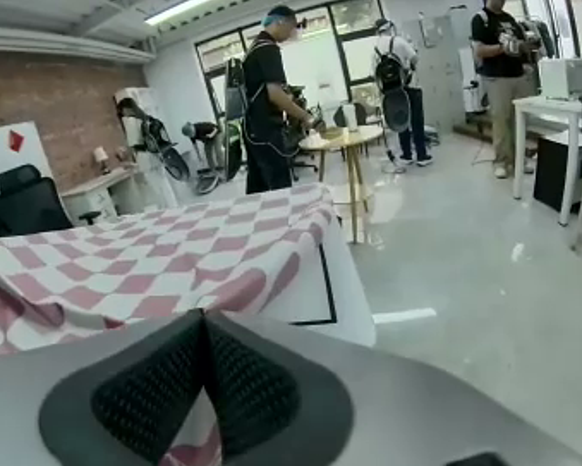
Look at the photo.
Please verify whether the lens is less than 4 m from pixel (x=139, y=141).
Yes.
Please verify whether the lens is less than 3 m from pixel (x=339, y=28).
No.
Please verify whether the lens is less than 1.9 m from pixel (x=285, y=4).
No.
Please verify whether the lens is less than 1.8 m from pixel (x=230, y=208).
Yes.
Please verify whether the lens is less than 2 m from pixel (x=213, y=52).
No.
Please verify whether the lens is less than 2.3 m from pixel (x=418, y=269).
Yes.
